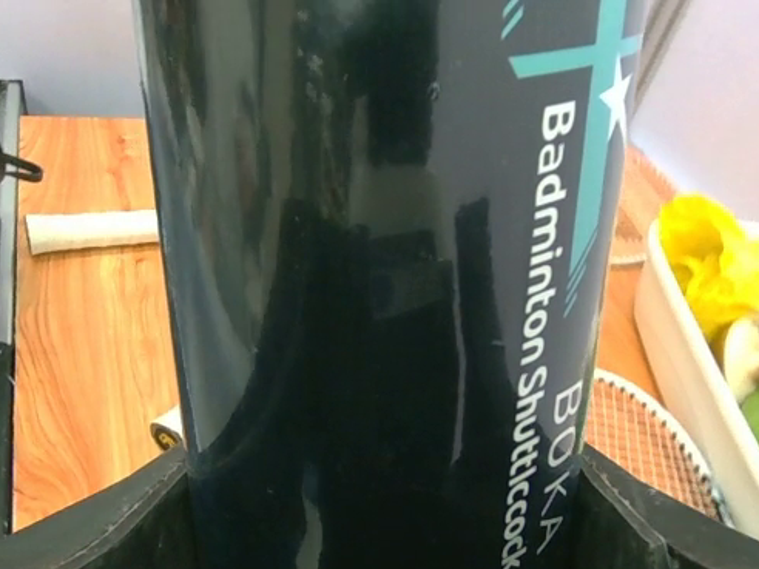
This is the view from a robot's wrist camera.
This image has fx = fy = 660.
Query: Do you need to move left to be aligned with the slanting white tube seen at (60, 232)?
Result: yes
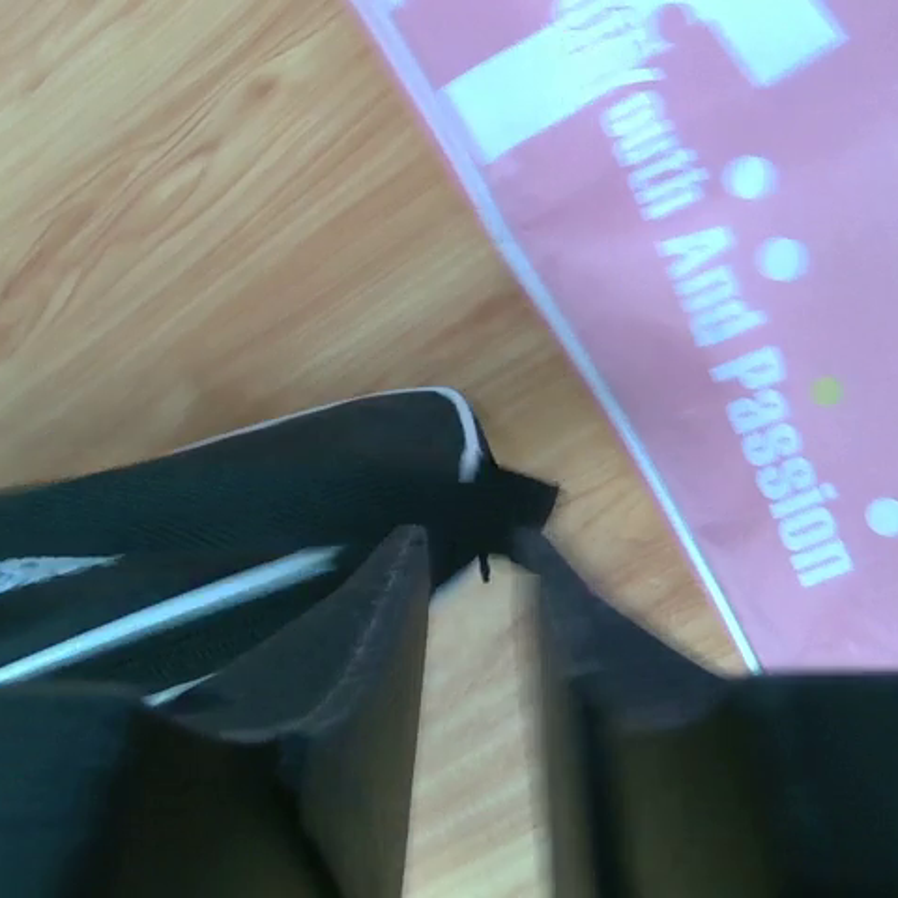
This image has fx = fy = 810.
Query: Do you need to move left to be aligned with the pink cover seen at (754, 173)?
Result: no
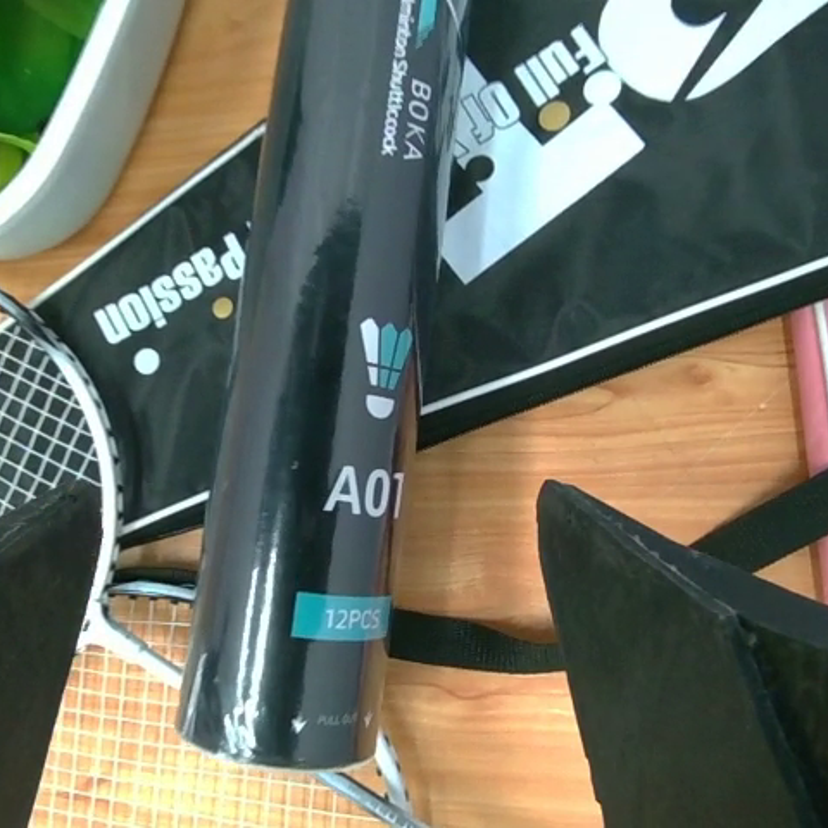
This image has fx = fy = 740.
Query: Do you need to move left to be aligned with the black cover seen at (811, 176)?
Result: no
